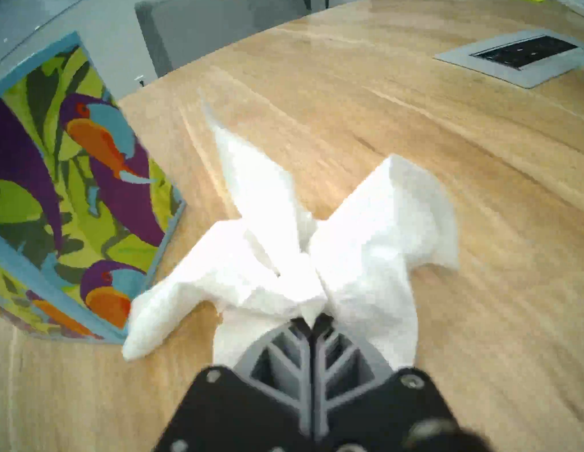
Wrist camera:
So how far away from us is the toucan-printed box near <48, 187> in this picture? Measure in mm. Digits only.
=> 109
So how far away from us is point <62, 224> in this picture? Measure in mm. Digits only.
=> 114
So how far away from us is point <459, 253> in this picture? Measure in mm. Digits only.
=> 122
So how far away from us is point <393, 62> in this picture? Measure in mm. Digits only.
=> 299
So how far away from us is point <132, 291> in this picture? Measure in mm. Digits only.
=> 149
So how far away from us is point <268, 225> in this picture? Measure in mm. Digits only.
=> 125
